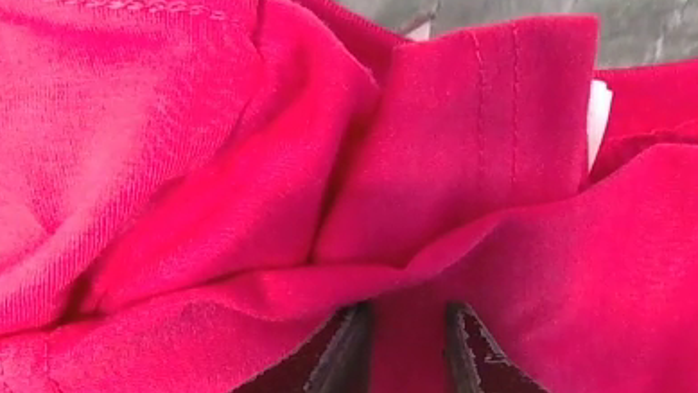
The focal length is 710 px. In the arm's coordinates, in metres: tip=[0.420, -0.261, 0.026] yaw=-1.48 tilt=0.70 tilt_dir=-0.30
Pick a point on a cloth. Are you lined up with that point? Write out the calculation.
Cloth: pixel (167, 157)
Spot straight below the gripper: (405, 315)
Offset right in the picture ≈ -0.044 m
Offset up in the picture ≈ 0.037 m
Picture right, in the arm's axes = (cos(yaw), sin(yaw)) = (cos(-1.48), sin(-1.48)) = (0.091, -0.996)
Picture up, in the arm's axes = (-sin(yaw), cos(yaw)) = (0.996, 0.091)
Move = offset right × picture right + offset up × picture up = -0.044 × (0.091, -0.996) + 0.037 × (0.996, 0.091) = (0.033, 0.047) m
Goal = tip + move = (0.420, -0.261) + (0.033, 0.047) = (0.453, -0.214) m
Length of the move = √(0.033² + 0.047²) = 0.057 m
Lined up (within 0.02 m)? 0.057 ≥ 0.02, so no
